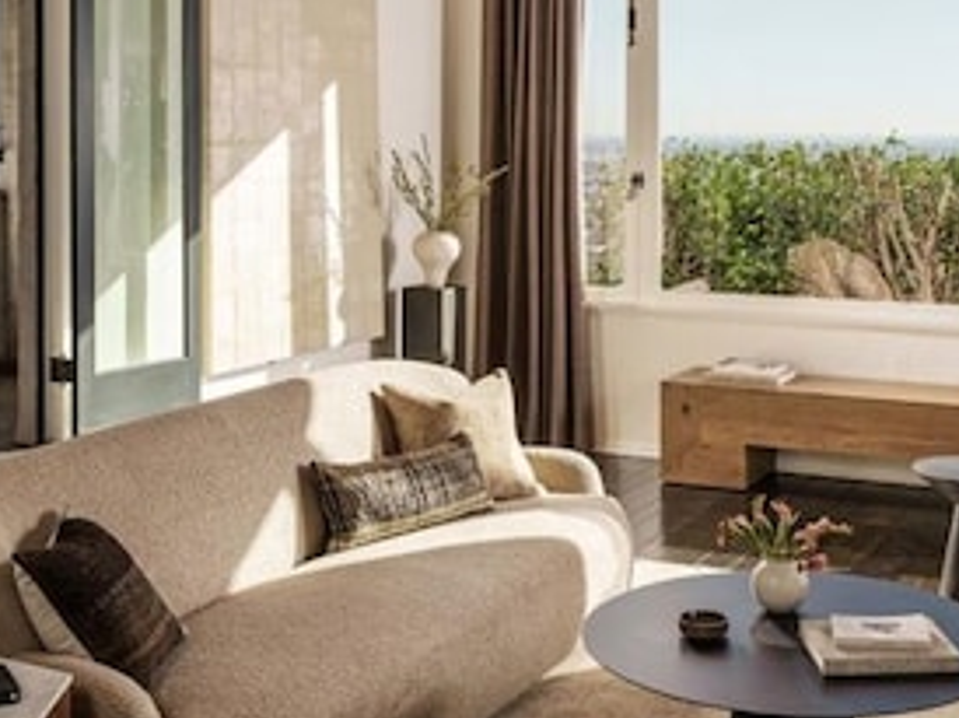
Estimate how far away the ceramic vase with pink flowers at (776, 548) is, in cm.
352.1
